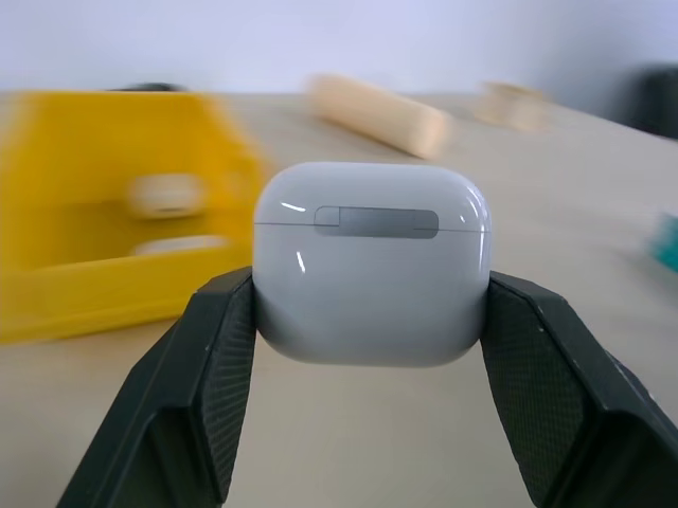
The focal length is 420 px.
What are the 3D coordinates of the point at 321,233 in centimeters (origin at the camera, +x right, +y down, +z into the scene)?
(-0.3, -0.5, 8.7)

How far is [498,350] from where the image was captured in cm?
8.6

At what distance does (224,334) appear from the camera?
0.234 feet

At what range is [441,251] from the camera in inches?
3.40

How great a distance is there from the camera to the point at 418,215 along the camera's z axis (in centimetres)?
8.6

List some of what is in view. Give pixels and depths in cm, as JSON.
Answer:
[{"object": "white case", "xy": [371, 260], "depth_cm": 8.7}]

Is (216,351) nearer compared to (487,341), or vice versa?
(216,351)

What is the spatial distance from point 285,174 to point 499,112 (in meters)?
0.659

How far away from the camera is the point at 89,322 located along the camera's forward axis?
0.185m

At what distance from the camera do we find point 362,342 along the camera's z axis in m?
0.089

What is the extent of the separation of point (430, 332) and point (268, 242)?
0.127 feet

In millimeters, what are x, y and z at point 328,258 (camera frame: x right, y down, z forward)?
(-2, 1, 87)

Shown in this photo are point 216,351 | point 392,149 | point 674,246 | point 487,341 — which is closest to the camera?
point 216,351

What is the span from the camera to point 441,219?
8.6cm

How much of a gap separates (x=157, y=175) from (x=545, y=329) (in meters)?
0.299

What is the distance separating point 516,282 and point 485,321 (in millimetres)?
11

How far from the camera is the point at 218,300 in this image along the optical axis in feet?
0.261

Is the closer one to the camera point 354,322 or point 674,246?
point 354,322
